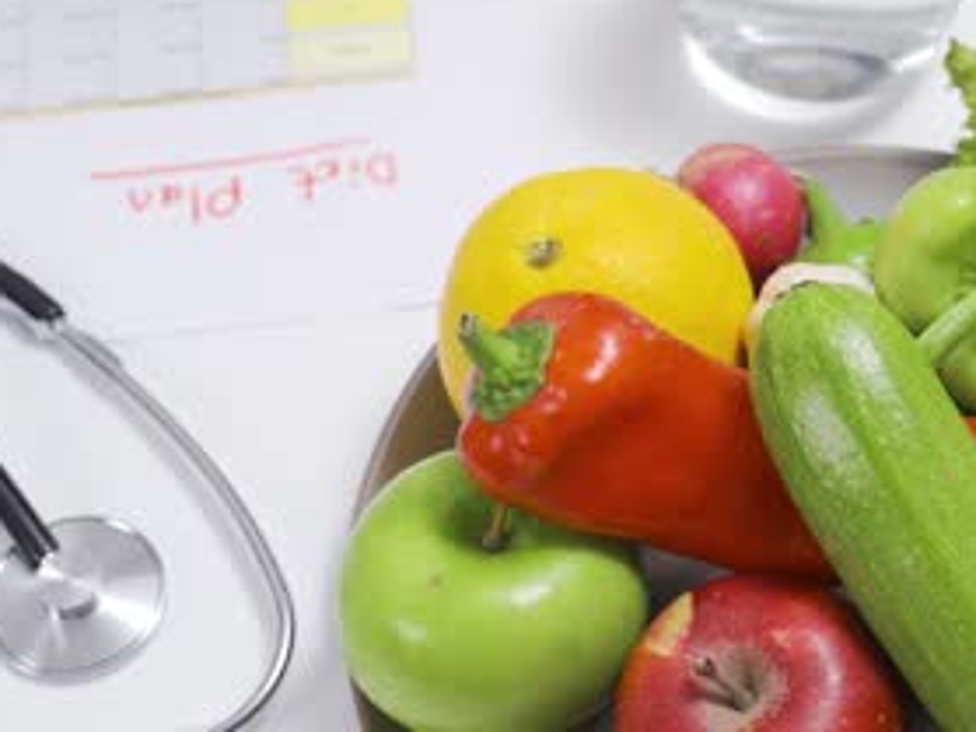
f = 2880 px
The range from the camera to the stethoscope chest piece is 27.6 in.
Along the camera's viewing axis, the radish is 28.6 in out.
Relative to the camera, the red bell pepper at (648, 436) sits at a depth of 25.9 in.
